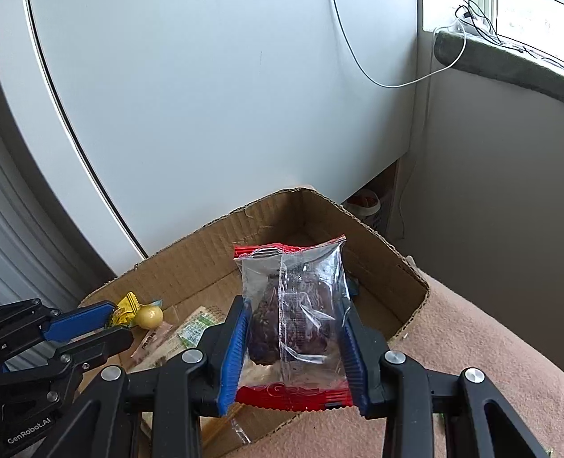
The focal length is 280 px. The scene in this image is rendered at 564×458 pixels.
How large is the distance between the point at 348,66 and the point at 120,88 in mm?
316

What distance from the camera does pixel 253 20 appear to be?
22.9 centimetres

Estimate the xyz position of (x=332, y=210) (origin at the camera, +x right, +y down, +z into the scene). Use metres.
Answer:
(0.044, -0.016, 0.239)

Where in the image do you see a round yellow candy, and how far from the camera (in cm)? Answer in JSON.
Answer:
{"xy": [149, 317], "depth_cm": 21.7}

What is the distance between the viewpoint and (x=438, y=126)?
521mm

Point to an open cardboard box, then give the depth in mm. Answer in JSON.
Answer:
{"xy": [204, 250], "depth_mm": 248}

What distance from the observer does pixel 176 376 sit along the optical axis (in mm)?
66

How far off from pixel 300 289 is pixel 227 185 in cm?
24.4

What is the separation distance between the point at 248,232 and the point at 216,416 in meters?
0.21

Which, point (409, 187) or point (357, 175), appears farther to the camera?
point (409, 187)

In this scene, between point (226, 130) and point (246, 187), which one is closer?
point (226, 130)

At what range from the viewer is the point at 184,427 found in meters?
0.05

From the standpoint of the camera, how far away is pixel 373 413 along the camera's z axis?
61 millimetres

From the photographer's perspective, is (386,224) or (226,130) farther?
(386,224)

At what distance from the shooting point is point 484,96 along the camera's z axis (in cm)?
39.0

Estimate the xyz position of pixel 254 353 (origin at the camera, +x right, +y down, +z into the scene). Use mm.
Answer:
(-11, 49, 101)

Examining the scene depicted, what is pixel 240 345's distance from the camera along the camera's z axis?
93mm

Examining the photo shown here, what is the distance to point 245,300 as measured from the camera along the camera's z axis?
11.0 cm

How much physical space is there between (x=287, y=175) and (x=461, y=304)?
0.919 ft

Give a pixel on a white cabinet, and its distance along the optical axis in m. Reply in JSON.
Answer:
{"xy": [199, 87], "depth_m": 0.238}
